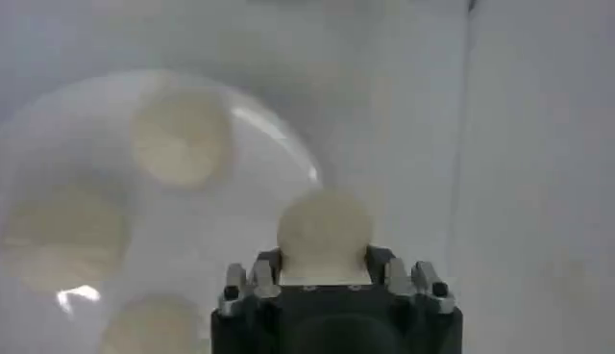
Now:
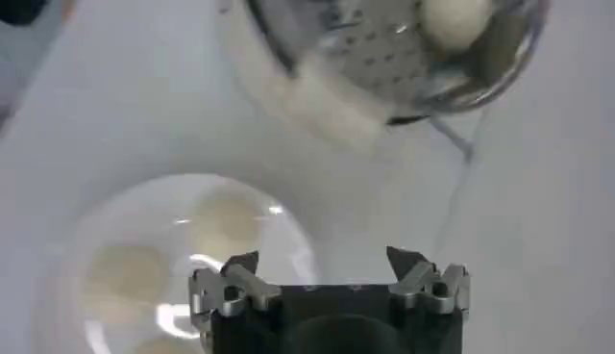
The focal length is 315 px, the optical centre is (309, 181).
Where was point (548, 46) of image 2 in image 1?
out of view
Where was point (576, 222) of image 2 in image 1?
out of view
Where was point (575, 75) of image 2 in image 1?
out of view
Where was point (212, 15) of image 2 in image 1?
out of view
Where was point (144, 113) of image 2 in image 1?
out of view
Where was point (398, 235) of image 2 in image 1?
[466, 81]
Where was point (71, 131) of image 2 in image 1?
out of view
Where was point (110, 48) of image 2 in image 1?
out of view
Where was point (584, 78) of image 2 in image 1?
out of view
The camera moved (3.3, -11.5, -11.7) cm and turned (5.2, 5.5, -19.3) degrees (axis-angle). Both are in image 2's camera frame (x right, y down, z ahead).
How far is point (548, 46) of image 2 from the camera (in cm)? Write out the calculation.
In image 1: out of view, so can't triangulate
Depth ≈ 53.2 cm
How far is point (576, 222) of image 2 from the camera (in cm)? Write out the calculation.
In image 1: out of view, so can't triangulate
Depth ≈ 45.5 cm
